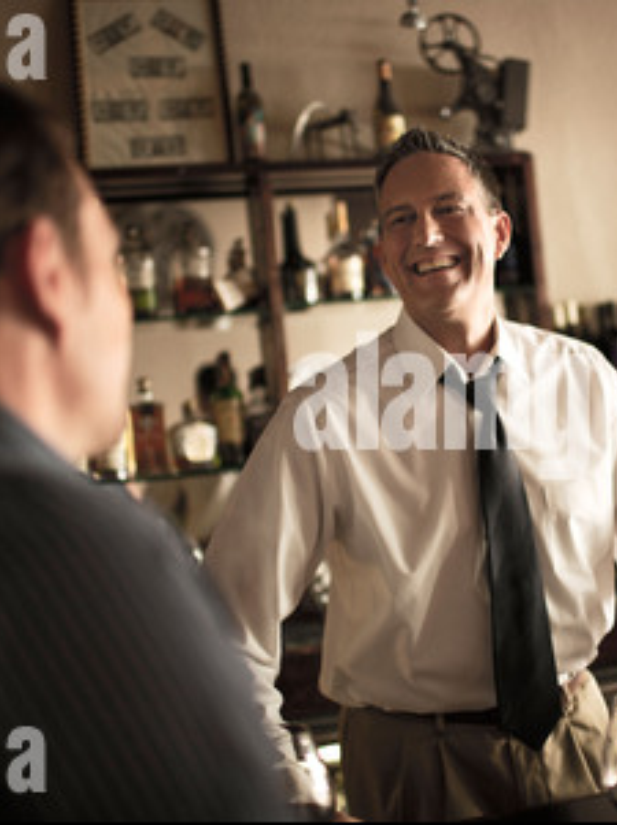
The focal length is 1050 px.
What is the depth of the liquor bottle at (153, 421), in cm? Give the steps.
Opposite edges: (145, 377), (154, 477)
Physical span ≈ 33.1 cm
Span in the image = √((154 - 145)² + (477 - 377)²) = 100 px
Depth = focal length × physical span / span in the image = 1050 × 33.1 / 100 = 347.6 cm
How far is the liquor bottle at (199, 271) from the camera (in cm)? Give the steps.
Opposite edges: (187, 224), (201, 318)
Physical span ≈ 31.8 cm
Span in the image = √((201 - 187)² + (318 - 224)²) = 95 px
Depth = focal length × physical span / span in the image = 1050 × 31.8 / 95 = 351.5 cm
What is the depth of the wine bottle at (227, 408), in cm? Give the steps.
Opposite edges: (224, 351), (229, 466)
Physical span ≈ 38.1 cm
Span in the image = √((229 - 224)² + (466 - 351)²) = 115 px
Depth = focal length × physical span / span in the image = 1050 × 38.1 / 115 = 347.9 cm
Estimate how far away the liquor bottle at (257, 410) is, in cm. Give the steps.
Opposite edges: (259, 364), (251, 453)
Physical span ≈ 29.7 cm
Span in the image = √((259 - 251)² + (453 - 364)²) = 89 px
Depth = focal length × physical span / span in the image = 1050 × 29.7 / 89 = 350.4 cm
